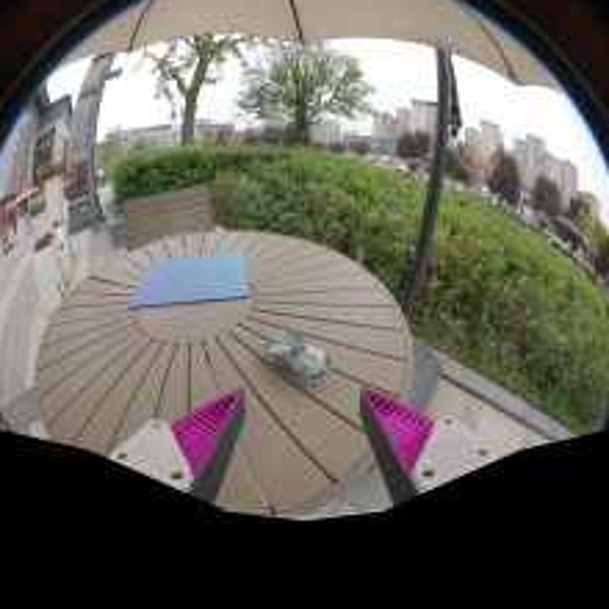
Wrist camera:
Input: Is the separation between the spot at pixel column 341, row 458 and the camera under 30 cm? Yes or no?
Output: yes
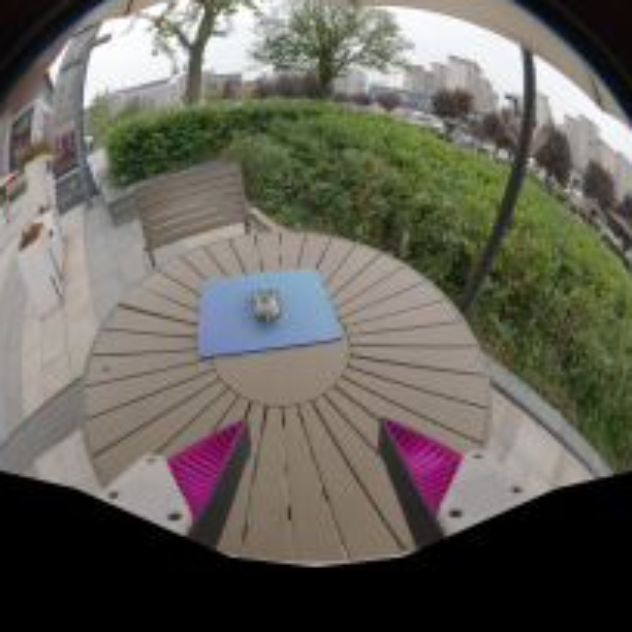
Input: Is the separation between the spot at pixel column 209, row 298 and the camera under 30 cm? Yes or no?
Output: no
